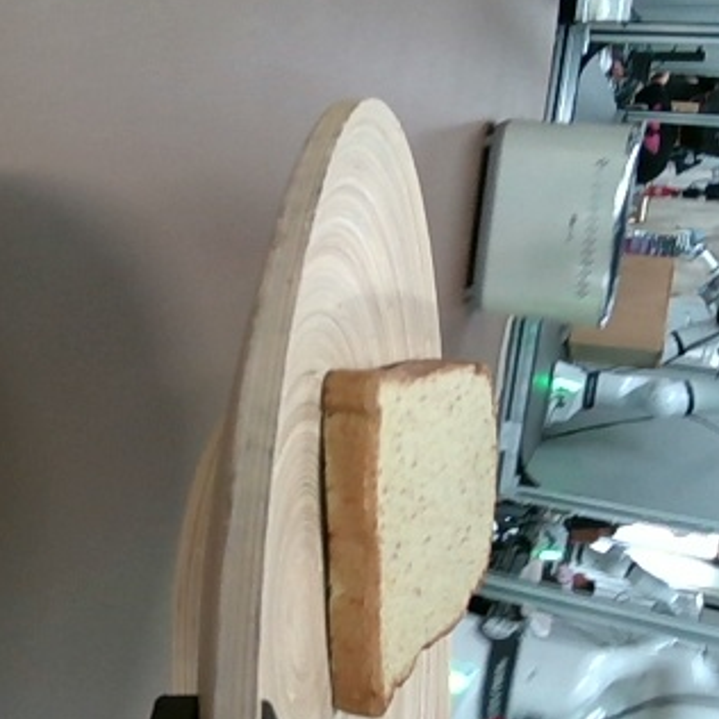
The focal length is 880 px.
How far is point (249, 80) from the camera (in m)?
0.46
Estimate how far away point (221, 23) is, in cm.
41.8
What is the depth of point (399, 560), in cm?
29.1
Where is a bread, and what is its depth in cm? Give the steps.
Position in the image: (408, 426)
Opposite edges: (407, 362), (414, 663)
Apparent span = sqrt((414 - 407)**2 + (663 - 362)**2) = 301 px
True span ~ 10.5 cm
Depth = focal length * true span / apparent span = 880 * 10.5 / 301 = 30.7 cm
